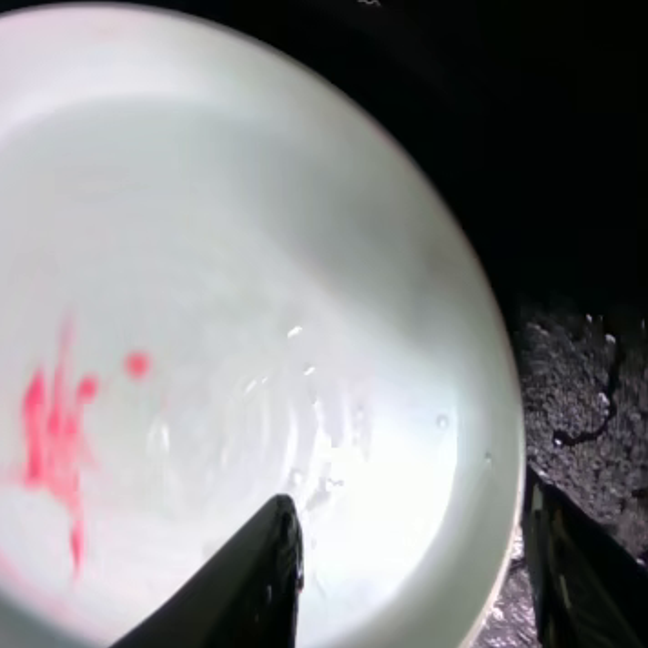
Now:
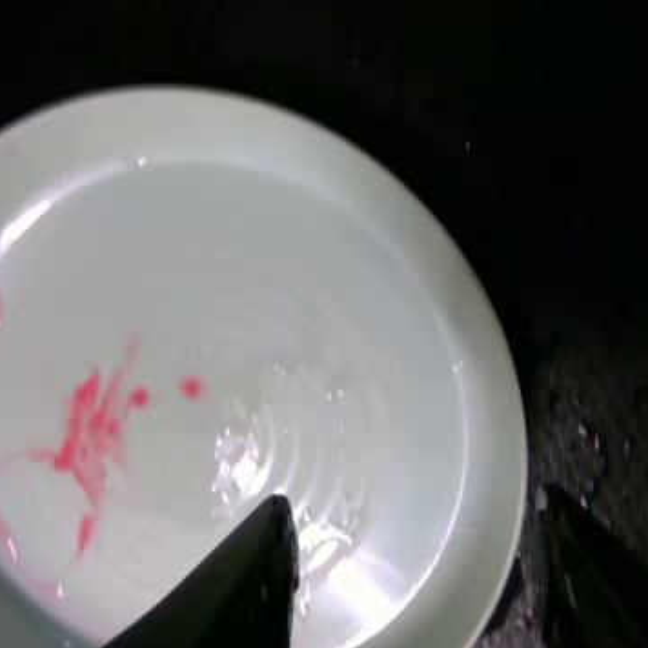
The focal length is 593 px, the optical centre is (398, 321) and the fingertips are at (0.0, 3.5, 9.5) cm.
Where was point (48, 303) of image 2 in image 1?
out of view
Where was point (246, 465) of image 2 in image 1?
[214, 437]
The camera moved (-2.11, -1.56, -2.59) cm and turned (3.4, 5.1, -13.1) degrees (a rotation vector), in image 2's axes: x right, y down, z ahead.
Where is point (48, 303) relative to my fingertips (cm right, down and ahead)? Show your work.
Match in image 1: out of view, so can't triangulate
Estimated depth ≈ 16.7 cm
Right of the camera = (x − centre x) × depth / focal length = (48 − 398) × 16.7 / 593 = -9.9 cm
Down from the camera = (y − centre y) × depth / focal length = (303 − 321) × 16.7 / 593 = -0.5 cm
From the fingertips = (right, down, depth) − fingertips = (-9.9, -0.5, 16.7) − (0.0, 3.5, 9.5) = (-9.9, -4.0, 7.2) cm
If I closed now, would that point be between the fingertips? no
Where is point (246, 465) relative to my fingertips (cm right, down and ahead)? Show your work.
Match in image 1: (214, 437)
Lens distortion: small
Without the rotation = (214, 437) rotated by (-3.4, -5.1, 13.1) degrees = (125, 425)
Disparity in x = 125 − 246 = -121 px
Pixels from centre = 125 − 398 = -273 px
Depth = (focal length × move right − pixels from centre × move ahead) / disparity = (593 × (-2.11) − (-273) × (-2.59)) / (-121) = (-1251.23 − 707.07) / (-121) = -1958.3 / (-121) = 16.2 cm
Right of the camera = (x − centre x) × depth / focal length = (246 − 398) × 16.2 / 593 = -4.2 cm
Down from the camera = (y − centre y) × depth / focal length = (465 − 321) × 16.2 / 593 = 3.9 cm
From the fingertips = (right, down, depth) − fingertips = (-4.2, 3.9, 16.2) − (0.0, 3.5, 9.5) = (-4.2, 0.4, 6.7) cm
If I closed now, would that point be between the fingertips? no
